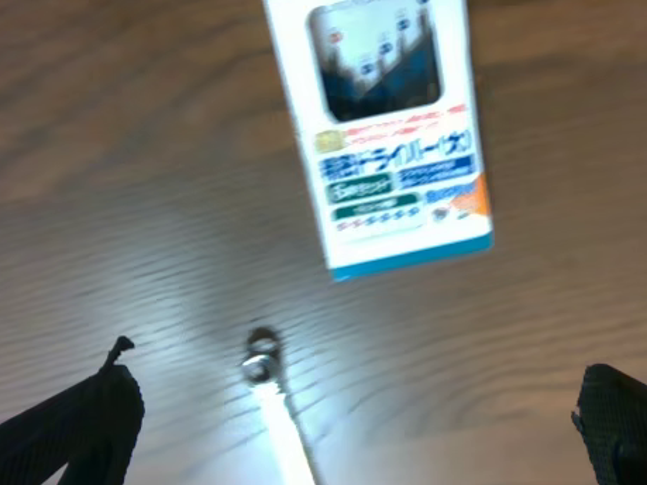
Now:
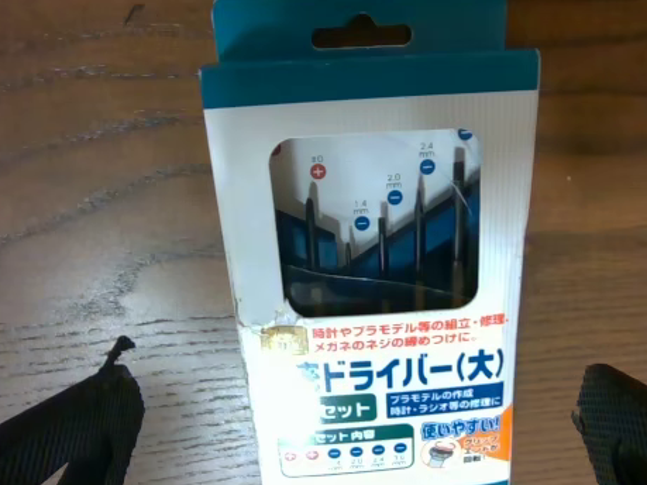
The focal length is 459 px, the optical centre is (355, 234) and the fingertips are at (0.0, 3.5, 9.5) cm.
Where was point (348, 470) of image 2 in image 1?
[381, 232]
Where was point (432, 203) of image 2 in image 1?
[410, 48]
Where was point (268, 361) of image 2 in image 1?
[322, 156]
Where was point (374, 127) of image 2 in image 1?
out of view
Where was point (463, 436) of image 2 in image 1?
[453, 198]
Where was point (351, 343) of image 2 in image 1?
[371, 136]
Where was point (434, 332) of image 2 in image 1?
[421, 122]
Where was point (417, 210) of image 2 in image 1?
[402, 54]
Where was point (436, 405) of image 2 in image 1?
[432, 176]
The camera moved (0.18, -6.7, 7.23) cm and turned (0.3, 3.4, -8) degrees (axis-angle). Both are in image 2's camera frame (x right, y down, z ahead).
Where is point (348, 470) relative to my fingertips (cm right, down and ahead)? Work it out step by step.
Match in image 1: (381, 232)
Lens distortion: small
With the camera's turn undone = (381, 232) rotated by (-0.3, -3.4, 8) degrees = (354, 236)
Parallax in y = 236 - 470 = -234 px
Pixels from centre = 236 - 234 = 2 px
Depth = (focal length · move down - pixels from centre · move ahead) / parallax = (459 · (-6.7) - 2 · 7.23) / (-234) = (-3075.3 - 14.46) / (-234) = -3089.76 / (-234) = 13.2 cm
Right of the camera = (x - centre x) · depth / focal length = (348 - 355) · 13.2 / 459 = -0.2 cm
Down from the camera = (y - centre y) · depth / focal length = (470 - 234) · 13.2 / 459 = 6.8 cm
Offset = (right, down, depth) - fingertips = (-0.2, 6.8, 13.2) - (0.0, 3.5, 9.5) = (-0.2, 3.3, 3.7) cm
Would the fingertips close on that exact spot? no
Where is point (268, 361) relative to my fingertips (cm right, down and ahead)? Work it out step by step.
Match in image 1: (322, 156)
Lens distortion: small
With the camera's turn undone = (322, 156) rotated by (-0.3, -3.4, 8) degrees = (306, 152)
Parallax in y = 152 - 361 = -209 px
Pixels from centre = 152 - 234 = -82 px
Depth = (focal length · move down - pixels from centre · move ahead) / parallax = (459 · (-6.7) - (-82) · 7.23) / (-209) = (-3075.3 - (-592.86)) / (-209) = -2482.44 / (-209) = 11.9 cm
Right of the camera = (x - centre x) · depth / focal length = (268 - 355) · 11.9 / 459 = -2.3 cm
Down from the camera = (y - centre y) · depth / focal length = (361 - 234) · 11.9 / 459 = 3.3 cm
Offset = (right, down, depth) - fingertips = (-2.3, 3.3, 11.9) - (0.0, 3.5, 9.5) = (-2.3, -0.2, 2.4) cm
Would the fingertips close on that exact spot? no
